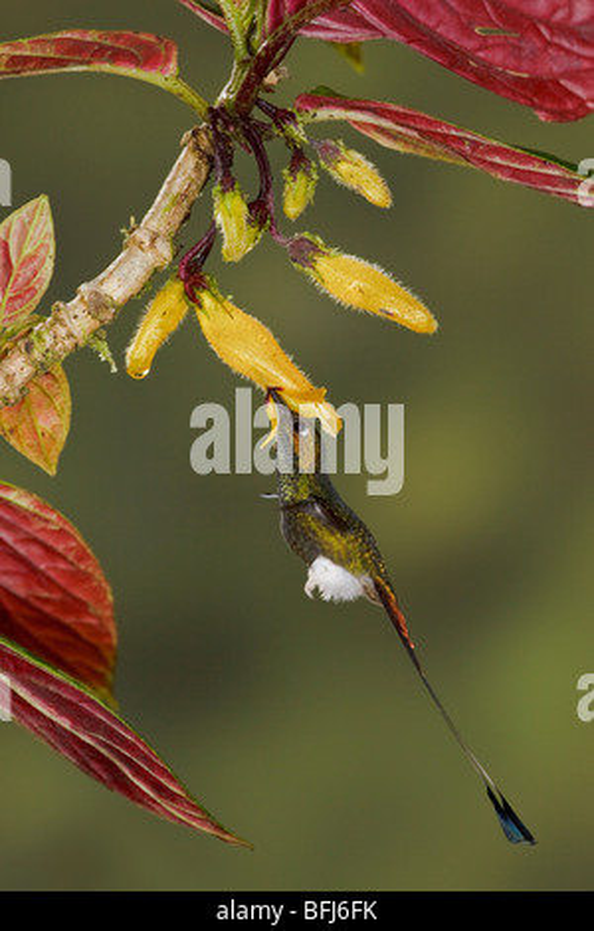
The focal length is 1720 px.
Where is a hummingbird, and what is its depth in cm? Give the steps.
Pixel: (349, 559)
Endpoints: (270, 393), (515, 840)
Apparent span = √((515 - 270)² + (840 - 393)²) = 510 px
Physical span ≈ 12.4 cm
Depth = focal length · physical span / apparent span = 1720 · 12.4 / 510 = 41.8 cm
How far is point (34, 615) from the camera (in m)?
0.448
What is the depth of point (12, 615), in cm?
44.8
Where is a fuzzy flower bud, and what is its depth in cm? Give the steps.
Pixel: (258, 355)
Endpoints: (197, 296), (337, 428)
Apparent span = √((337 - 197)² + (428 - 296)²) = 192 px
Physical span ≈ 4.6 cm
Depth = focal length · physical span / apparent span = 1720 · 4.6 / 192 = 41.2 cm
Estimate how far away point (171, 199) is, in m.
0.416
